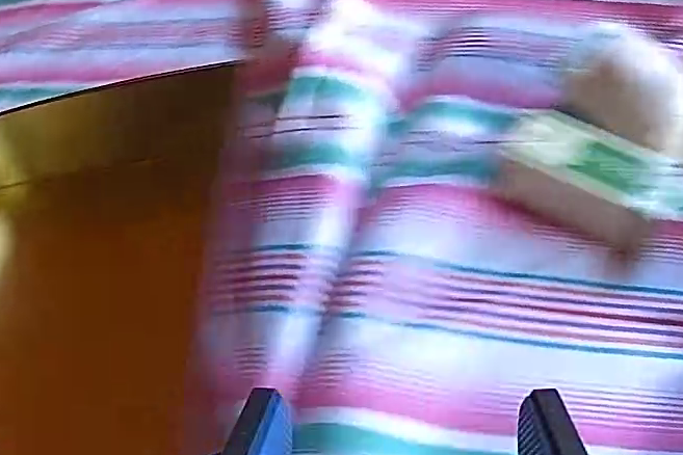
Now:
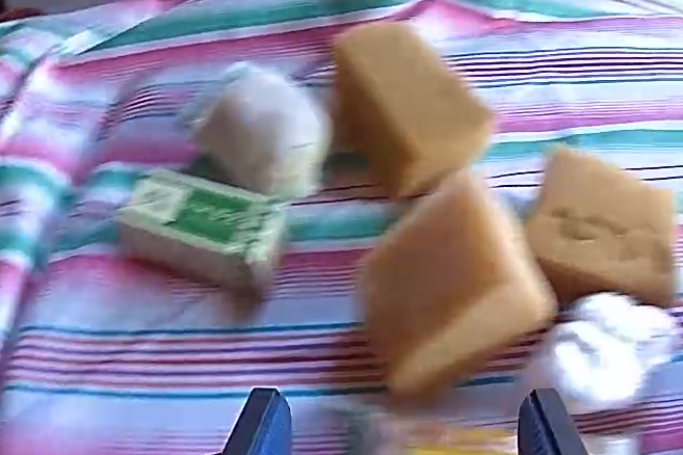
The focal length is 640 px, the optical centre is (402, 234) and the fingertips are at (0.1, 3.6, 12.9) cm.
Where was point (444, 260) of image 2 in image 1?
out of view
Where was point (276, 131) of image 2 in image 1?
[664, 96]
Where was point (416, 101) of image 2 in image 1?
out of view
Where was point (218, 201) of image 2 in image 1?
[613, 153]
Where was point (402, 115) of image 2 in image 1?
out of view
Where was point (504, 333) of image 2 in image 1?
out of view
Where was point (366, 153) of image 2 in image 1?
out of view
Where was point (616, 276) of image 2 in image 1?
out of view
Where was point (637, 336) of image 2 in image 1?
out of view
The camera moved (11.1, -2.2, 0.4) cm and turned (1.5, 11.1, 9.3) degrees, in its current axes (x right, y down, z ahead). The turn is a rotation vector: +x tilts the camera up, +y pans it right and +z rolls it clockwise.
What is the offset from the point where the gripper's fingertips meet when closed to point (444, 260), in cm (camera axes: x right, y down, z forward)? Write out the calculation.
Match in image 1: out of view, so can't triangulate
Depth ≈ 22.2 cm
Right of the camera = (x - centre x) × depth / focal length = (444 - 402) × 22.2 / 640 = 1.5 cm
Down from the camera = (y - centre y) × depth / focal length = (260 - 234) × 22.2 / 640 = 0.9 cm
Offset = (right, down, depth) - fingertips = (1.5, 0.9, 22.2) - (0.1, 3.6, 12.9) = (1.4, -2.7, 9.3) cm
Between the fingers? no
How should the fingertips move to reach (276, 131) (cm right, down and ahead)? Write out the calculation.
Match in image 1: (664, 96)
Lens distortion: too large to triangulate
Depth ≈ 28.1 cm
Right of the camera ≈ -5.7 cm
Down from the camera ≈ -4.6 cm
Offset = (right, down, depth) - fingertips = (-5.7, -4.6, 28.1) - (0.1, 3.6, 12.9) = (-5.8, -8.2, 15.2) cm
Between the fingers? no
